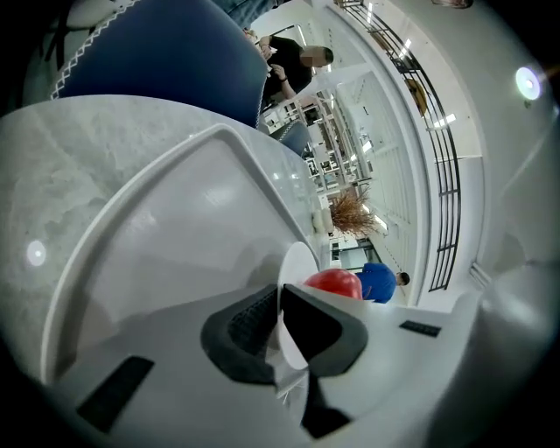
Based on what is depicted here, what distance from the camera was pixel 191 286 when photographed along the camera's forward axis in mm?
82

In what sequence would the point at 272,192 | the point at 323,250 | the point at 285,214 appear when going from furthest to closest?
1. the point at 323,250
2. the point at 285,214
3. the point at 272,192

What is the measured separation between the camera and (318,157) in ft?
7.427

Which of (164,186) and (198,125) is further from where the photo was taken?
(198,125)

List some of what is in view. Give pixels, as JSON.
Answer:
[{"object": "apple", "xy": [337, 283]}]

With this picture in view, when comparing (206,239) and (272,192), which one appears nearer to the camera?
(206,239)

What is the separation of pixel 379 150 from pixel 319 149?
220.9 centimetres

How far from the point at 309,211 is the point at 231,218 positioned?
0.439 meters

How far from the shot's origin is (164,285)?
6.6 centimetres

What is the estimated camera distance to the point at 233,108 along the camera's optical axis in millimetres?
224

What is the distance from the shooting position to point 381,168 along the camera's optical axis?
10.336ft

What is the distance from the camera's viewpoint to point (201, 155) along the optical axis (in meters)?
0.108

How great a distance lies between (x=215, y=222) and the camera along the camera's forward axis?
0.380 ft

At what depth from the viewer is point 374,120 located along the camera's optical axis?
8.189ft

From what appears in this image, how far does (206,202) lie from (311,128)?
8.814 ft

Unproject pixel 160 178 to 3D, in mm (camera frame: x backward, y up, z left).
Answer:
(-72, 31, 83)

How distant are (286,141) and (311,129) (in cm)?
224.1

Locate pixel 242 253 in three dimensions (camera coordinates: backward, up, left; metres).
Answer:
(-0.140, -0.033, 0.040)
